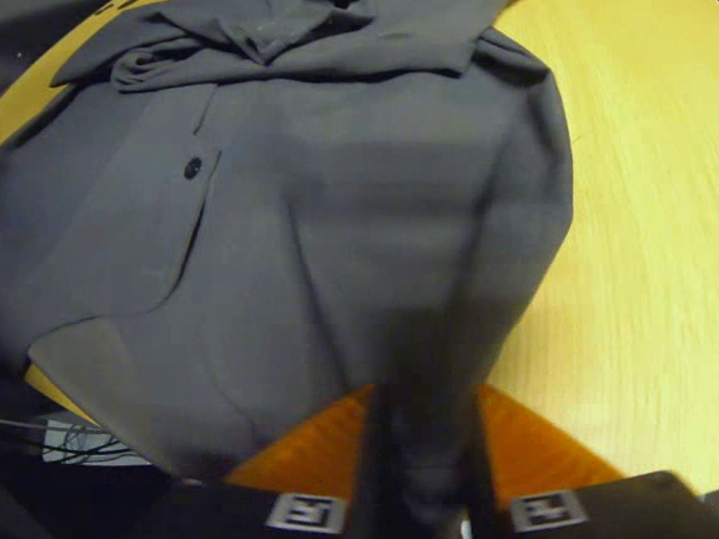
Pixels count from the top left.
Operator: What's the camera's distance to the shirt at <310, 214> in cm? Format: JSON
Robot: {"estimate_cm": 18.6}
Operator: Is the camera closer to the spot at pixel <565, 397> than to the spot at pixel <707, 28>? Format: JSON
Robot: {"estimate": true}
Operator: how far past the spot at pixel <487, 338> is the spot at pixel <69, 219>, depth-wise
Measure in cm. Format: JSON
Robot: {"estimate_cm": 7.3}
Operator: Find the distance between the spot at pixel <271, 158> and the camera. Measure in cm. Format: JSON
Robot: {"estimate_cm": 20.5}
Operator: For this image, determine the depth of the spot at pixel <462, 80>. Measure in cm. Format: JSON
Robot: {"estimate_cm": 21.2}
Operator: Kindly provide the distance between the spot at pixel <487, 338> and the shirt at <310, 214>. Measure in cm. Format: JSON
Robot: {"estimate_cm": 10.1}
Operator: Range to the spot at pixel <454, 164> in cm? Format: JSON
Robot: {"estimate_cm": 18.5}
